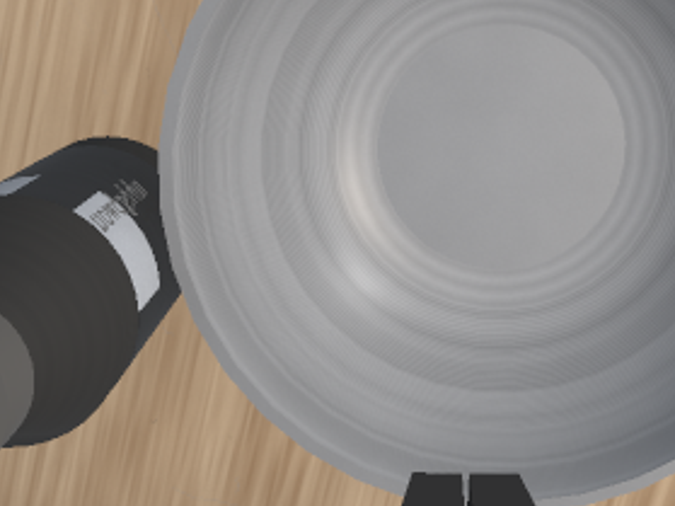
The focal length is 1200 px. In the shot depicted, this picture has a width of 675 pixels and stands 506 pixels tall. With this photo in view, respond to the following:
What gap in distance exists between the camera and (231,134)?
27.9 centimetres

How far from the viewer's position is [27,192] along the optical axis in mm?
244

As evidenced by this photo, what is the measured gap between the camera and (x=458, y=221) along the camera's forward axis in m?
0.306

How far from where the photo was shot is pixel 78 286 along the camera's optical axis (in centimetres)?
22.6

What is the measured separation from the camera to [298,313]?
29.3 centimetres

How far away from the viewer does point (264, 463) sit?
0.332 m

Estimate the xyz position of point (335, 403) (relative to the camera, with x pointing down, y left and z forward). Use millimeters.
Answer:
(36, 1, 286)

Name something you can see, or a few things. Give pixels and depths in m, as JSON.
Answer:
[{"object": "bottle", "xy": [8, 315], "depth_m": 0.212}, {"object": "bowl", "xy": [516, 158], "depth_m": 0.301}]

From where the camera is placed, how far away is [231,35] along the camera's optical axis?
0.866 ft

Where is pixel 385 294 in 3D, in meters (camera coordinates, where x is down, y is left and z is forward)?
(0.011, -0.012, 0.306)

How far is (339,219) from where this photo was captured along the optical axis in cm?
30.4
